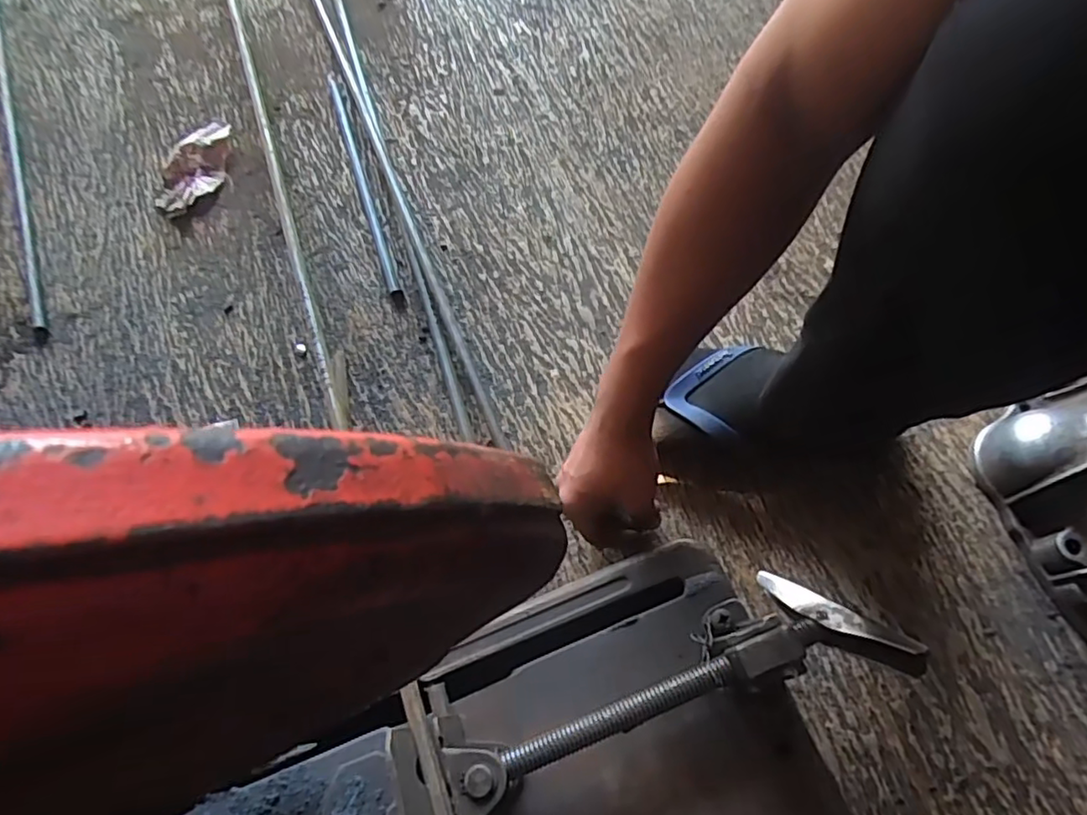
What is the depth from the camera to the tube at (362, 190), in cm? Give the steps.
Edge pixels: (329, 73), (401, 307)
Physical size across the view ≈ 28.2 cm
Size in the image = √((401 - 329)² + (307 - 73)²) = 245 px
Focal length ≈ 620 px
Depth = focal length · physical size / size in the image = 620 · 28.2 / 245 = 71.4 cm
